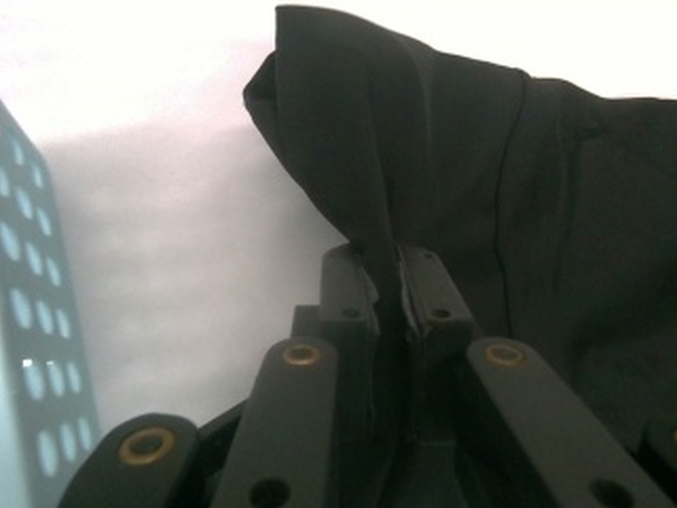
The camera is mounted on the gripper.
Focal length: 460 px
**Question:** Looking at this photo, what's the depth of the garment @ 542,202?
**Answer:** ~20.2 cm

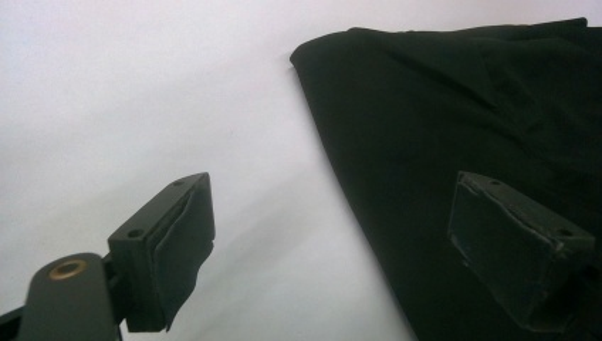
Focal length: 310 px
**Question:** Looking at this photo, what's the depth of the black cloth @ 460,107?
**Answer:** ~20.1 cm

